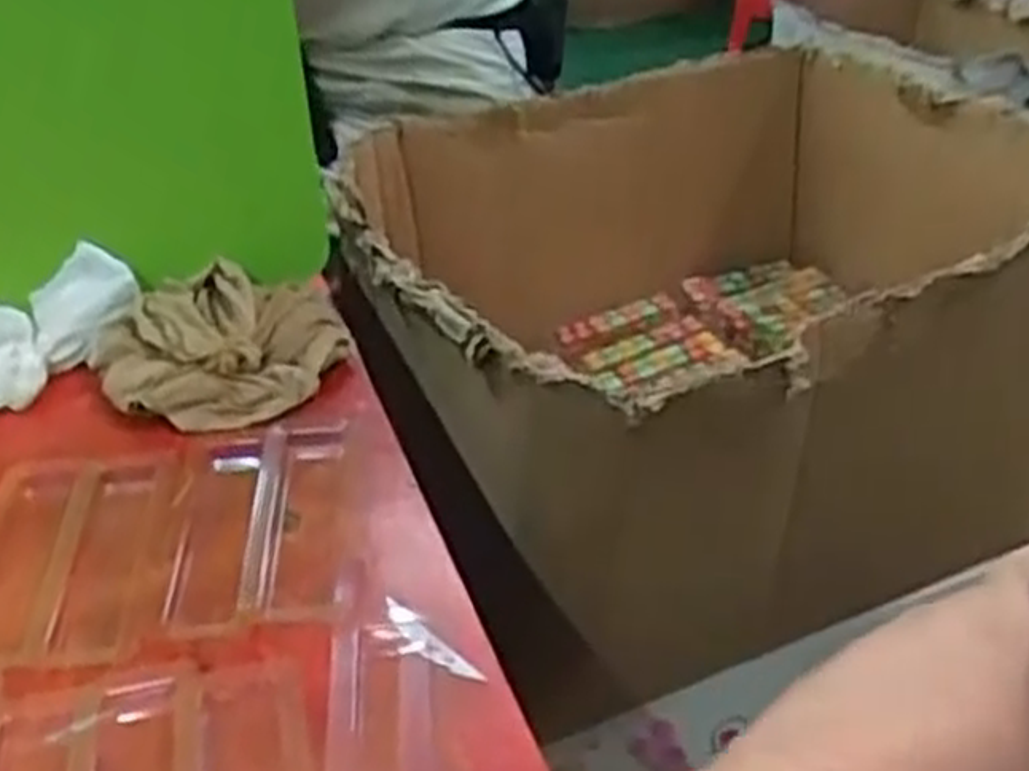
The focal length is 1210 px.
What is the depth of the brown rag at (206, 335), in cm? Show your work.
Opposite edges: (97, 345), (351, 345)
Actual size ≈ 13.4 cm
Size in the image = 351 - 97 = 254 px
Distance from the camera = focal length × actual size / size in the image = 1210 × 13.4 / 254 = 63.8 cm
